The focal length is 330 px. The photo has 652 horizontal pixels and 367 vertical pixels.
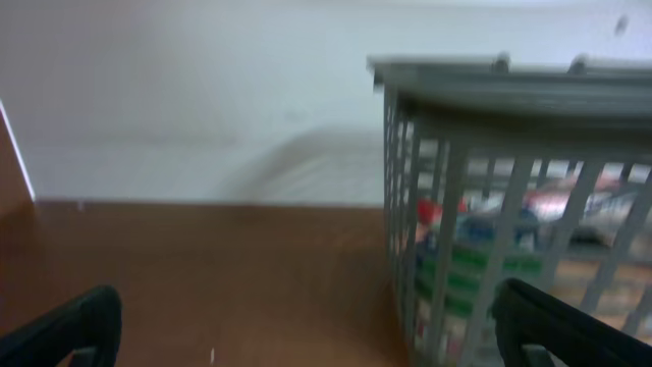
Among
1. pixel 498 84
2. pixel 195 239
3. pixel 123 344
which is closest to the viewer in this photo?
pixel 123 344

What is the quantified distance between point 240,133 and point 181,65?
0.14 meters

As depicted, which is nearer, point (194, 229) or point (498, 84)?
point (498, 84)

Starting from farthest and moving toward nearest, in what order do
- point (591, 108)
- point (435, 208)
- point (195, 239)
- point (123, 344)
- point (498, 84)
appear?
1. point (195, 239)
2. point (498, 84)
3. point (123, 344)
4. point (435, 208)
5. point (591, 108)

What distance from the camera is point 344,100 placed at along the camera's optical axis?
1.885 feet

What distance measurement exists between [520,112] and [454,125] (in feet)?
0.10

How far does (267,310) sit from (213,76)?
1.281ft

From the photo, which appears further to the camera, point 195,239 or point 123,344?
point 195,239

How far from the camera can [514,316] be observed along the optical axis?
3.37 inches

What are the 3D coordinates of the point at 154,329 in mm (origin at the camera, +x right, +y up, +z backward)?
(-192, -161, -364)

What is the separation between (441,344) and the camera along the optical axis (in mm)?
270

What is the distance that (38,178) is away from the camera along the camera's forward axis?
2.073 ft

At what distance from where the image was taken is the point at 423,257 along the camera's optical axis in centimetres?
25.0

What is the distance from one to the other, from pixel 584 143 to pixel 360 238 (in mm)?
405

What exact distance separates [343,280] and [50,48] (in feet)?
1.99

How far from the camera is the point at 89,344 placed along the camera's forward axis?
0.08 metres

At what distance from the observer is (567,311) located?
0.234 feet

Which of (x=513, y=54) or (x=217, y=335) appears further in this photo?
(x=513, y=54)

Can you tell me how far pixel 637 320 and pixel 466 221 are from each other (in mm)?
184

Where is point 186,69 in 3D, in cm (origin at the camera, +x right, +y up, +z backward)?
(-23.8, 19.3, -55.5)

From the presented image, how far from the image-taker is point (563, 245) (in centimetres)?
20.4

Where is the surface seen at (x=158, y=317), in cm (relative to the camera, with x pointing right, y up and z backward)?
(-19.6, -15.4, -38.1)

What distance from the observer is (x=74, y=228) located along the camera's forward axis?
1.809ft
